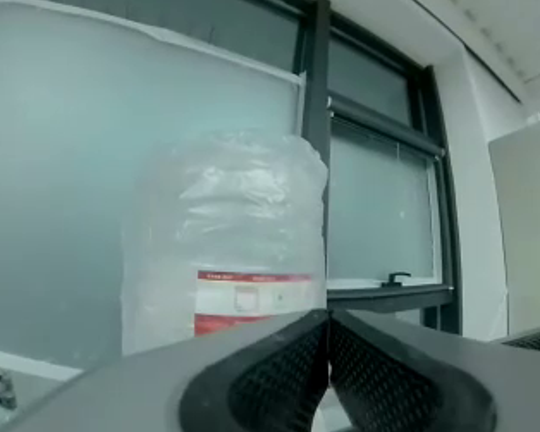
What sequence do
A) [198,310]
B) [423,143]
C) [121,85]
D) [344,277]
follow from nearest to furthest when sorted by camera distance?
[198,310] < [121,85] < [344,277] < [423,143]

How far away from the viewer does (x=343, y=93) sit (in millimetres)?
1238

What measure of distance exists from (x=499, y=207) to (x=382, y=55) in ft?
3.798

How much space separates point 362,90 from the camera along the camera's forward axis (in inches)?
51.35

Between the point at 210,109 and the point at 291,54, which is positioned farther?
the point at 291,54

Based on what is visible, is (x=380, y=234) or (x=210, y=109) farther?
(x=380, y=234)

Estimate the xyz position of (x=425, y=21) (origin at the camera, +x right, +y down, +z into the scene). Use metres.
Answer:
(0.862, -1.132, 1.076)

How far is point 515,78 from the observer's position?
1.431m

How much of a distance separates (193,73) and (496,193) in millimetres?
1475

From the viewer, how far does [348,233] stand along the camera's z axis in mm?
1022

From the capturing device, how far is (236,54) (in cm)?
96.1

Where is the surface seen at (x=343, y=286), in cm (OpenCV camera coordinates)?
(27.3, 27.7, 96.3)

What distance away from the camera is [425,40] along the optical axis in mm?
1203

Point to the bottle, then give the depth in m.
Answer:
[227, 246], 0.253 m

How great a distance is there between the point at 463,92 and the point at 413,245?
39.33 inches

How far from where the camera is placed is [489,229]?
39.03 inches

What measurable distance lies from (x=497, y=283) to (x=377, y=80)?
1.342 metres

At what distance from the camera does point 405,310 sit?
99.4cm
